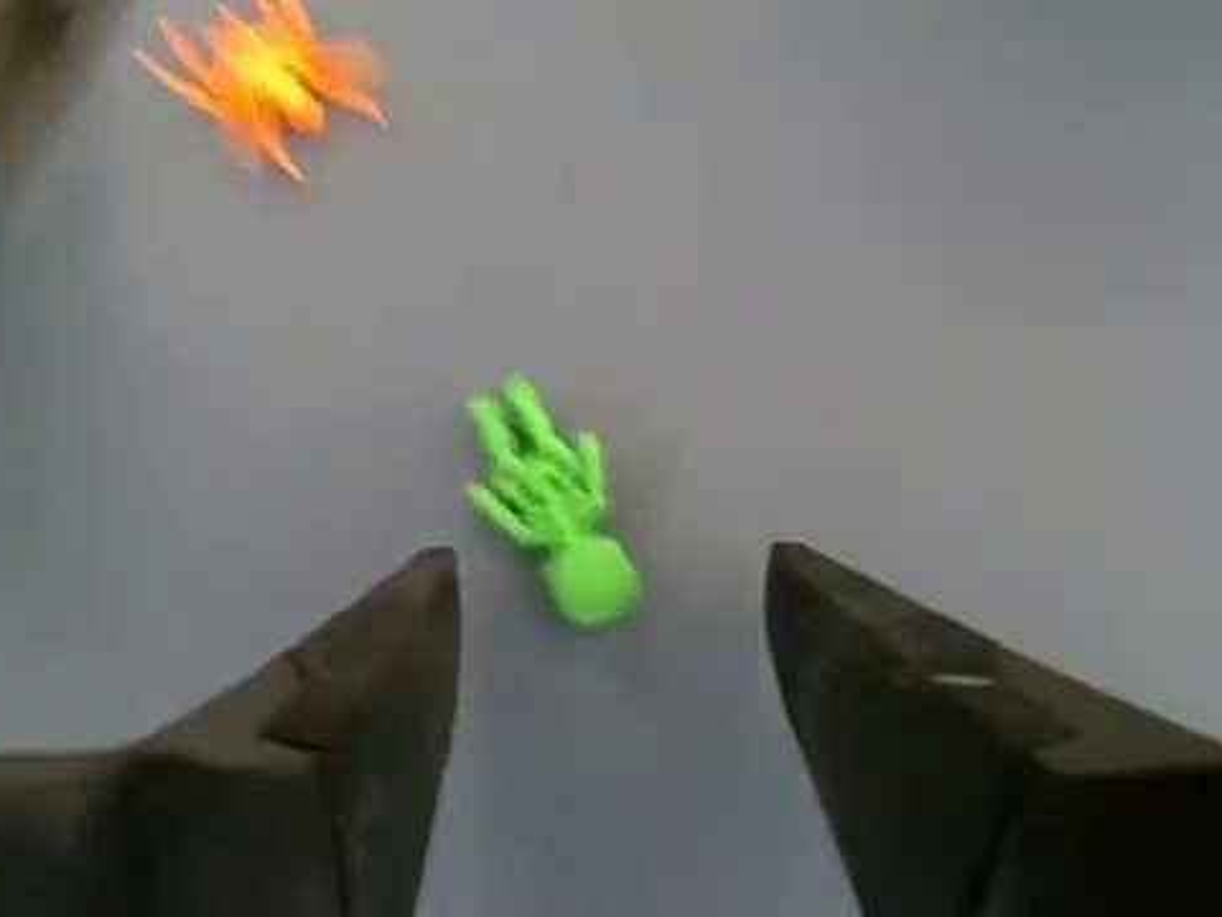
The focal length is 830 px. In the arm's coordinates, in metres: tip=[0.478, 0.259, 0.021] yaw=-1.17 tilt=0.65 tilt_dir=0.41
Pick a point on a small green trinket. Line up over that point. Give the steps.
Small green trinket: pixel (548, 500)
Spot straight below the gripper: (609, 599)
Gap right in the image ≈ -0.008 m
Gap up in the image ≈ 0.014 m
Image right, in the arm's axes = (cos(yaw), sin(yaw)) = (cos(-1.17), sin(-1.17)) = (0.390, -0.921)
Image up, in the arm's axes = (-sin(yaw), cos(yaw)) = (0.921, 0.390)
Move = gap right * image right + gap up * image up = -0.008 * (0.390, -0.921) + 0.014 * (0.921, 0.390) = (0.010, 0.013) m
Target = tip + move = (0.478, 0.259) + (0.010, 0.013) = (0.488, 0.272) m
Length of the move = sqrt(0.010^2 + 0.013^2) = 0.016 m
Lined up already (within 0.02 m)? 0.016 < 0.02, so yes
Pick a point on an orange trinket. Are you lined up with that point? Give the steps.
Orange trinket: pixel (268, 70)
Spot straight below the gripper: (609, 599)
Gap right in the image ≈ -0.055 m
Gap up in the image ≈ 0.086 m
Image right, in the arm's axes = (cos(yaw), sin(yaw)) = (cos(-1.17), sin(-1.17)) = (0.390, -0.921)
Image up, in the arm's axes = (-sin(yaw), cos(yaw)) = (0.921, 0.390)
Move = gap right * image right + gap up * image up = -0.055 * (0.390, -0.921) + 0.086 * (0.921, 0.390) = (0.058, 0.084) m
Target = tip + move = (0.478, 0.259) + (0.058, 0.084) = (0.536, 0.343) m
Length of the move = sqrt(0.058^2 + 0.084^2) = 0.102 m
Lined up (within 0.02 m)? 0.102 >= 0.02, so no
